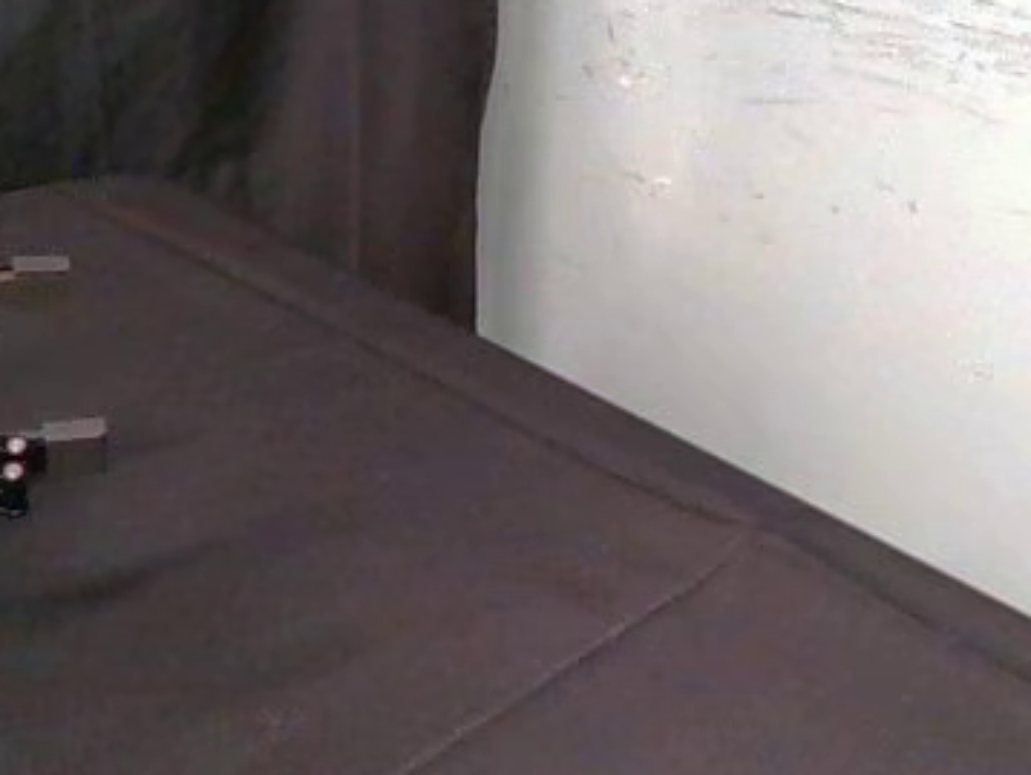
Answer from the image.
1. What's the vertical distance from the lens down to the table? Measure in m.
Roughly 0.267 metres
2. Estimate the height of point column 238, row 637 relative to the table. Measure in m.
Roughly 0.000 metres
